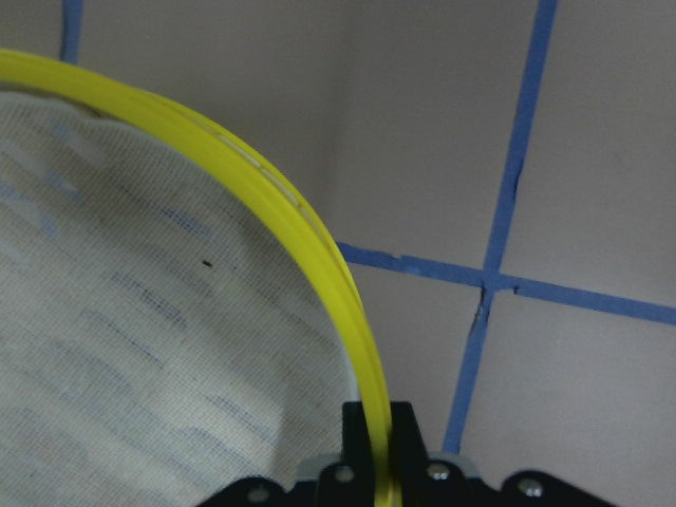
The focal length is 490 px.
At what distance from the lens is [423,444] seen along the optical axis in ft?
0.42

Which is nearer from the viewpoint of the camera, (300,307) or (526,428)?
(300,307)

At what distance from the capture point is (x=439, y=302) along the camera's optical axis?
27.0cm

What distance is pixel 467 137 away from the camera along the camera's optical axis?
261 millimetres

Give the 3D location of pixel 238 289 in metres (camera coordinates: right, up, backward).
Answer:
(-0.034, -0.013, -0.154)

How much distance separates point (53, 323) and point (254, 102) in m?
0.15

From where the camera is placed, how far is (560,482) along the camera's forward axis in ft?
0.35

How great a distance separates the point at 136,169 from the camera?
141 millimetres

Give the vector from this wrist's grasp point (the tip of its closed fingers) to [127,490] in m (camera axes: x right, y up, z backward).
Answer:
(-0.086, -0.023, -0.009)

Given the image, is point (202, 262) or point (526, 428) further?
point (526, 428)

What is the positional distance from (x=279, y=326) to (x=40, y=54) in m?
0.20

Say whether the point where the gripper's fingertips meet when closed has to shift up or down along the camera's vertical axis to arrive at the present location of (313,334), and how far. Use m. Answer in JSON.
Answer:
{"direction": "up", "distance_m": 0.033}

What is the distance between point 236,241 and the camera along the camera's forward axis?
0.488 feet

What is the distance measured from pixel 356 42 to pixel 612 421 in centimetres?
26.1

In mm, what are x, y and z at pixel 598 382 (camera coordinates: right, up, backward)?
(148, -78, -284)

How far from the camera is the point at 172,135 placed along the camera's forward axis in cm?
11.2

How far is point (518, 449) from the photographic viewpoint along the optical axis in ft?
0.95

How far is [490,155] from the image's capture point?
0.863ft

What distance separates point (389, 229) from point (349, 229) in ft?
0.07

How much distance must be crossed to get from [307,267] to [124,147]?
65 mm

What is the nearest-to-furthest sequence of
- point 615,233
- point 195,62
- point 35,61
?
point 35,61 → point 195,62 → point 615,233

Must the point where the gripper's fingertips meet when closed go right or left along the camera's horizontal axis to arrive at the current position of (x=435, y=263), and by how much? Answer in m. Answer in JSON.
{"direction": "right", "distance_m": 0.039}

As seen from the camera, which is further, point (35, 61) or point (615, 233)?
point (615, 233)

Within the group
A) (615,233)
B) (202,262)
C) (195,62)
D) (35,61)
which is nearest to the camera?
(35,61)

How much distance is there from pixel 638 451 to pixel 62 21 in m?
0.40

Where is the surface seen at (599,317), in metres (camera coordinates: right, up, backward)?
(0.146, -0.038, -0.278)

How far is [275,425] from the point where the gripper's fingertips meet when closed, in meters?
0.03
